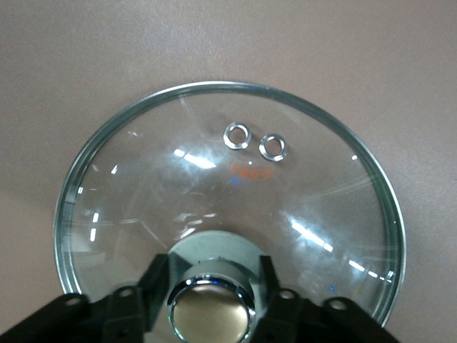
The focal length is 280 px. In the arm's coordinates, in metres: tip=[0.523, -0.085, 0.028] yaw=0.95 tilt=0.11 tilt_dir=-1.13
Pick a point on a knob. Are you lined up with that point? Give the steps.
Knob: at (211, 311)
Where the gripper would land: (213, 279)
Offset right in the image ≈ 0.001 m
Offset up in the image ≈ -0.002 m
Image right, in the arm's axes = (cos(yaw), sin(yaw)) = (cos(0.95), sin(0.95)) = (0.582, 0.813)
Image up, in the arm's axes = (-sin(yaw), cos(yaw)) = (-0.813, 0.582)
Move = offset right · image right + offset up · image up = 0.001 · (0.582, 0.813) + (-0.002) · (-0.813, 0.582) = (0.002, 0.000) m
New position = tip + move = (0.523, -0.085) + (0.002, 0.000) = (0.525, -0.085) m
Length of the move = √(0.002² + 0.000²) = 0.002 m
Lined up (within 0.02 m)? 0.002 < 0.02, so yes
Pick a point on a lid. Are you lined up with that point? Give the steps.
Lid: at (228, 207)
Where the gripper would land: (213, 279)
Offset right in the image ≈ 0.007 m
Offset up in the image ≈ 0.035 m
Image right, in the arm's axes = (cos(yaw), sin(yaw)) = (cos(0.95), sin(0.95)) = (0.582, 0.813)
Image up, in the arm's axes = (-sin(yaw), cos(yaw)) = (-0.813, 0.582)
Move = offset right · image right + offset up · image up = 0.007 · (0.582, 0.813) + 0.035 · (-0.813, 0.582) = (-0.024, 0.026) m
New position = tip + move = (0.523, -0.085) + (-0.024, 0.026) = (0.499, -0.059) m
Length of the move = √((-0.024)² + 0.026²) = 0.035 m
Lined up (within 0.02 m)? 0.035 ≥ 0.02, so no
